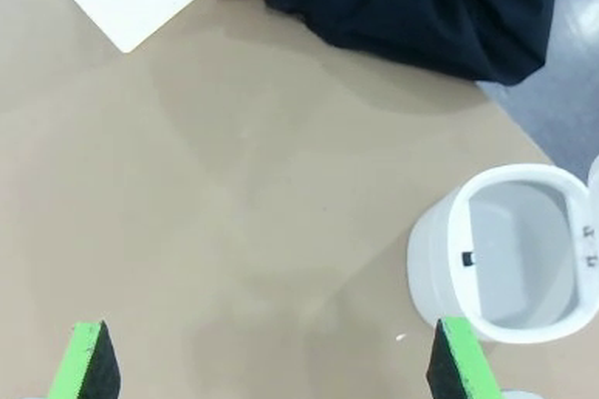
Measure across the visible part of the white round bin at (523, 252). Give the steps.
Actual span ≈ 13.3 cm
Opposite edges: (512, 166), (538, 343)
Span in the image = √((538 − 512)² + (343 − 166)²) = 179 px
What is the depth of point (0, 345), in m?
0.477
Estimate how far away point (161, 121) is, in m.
0.531
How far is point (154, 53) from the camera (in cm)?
54.5
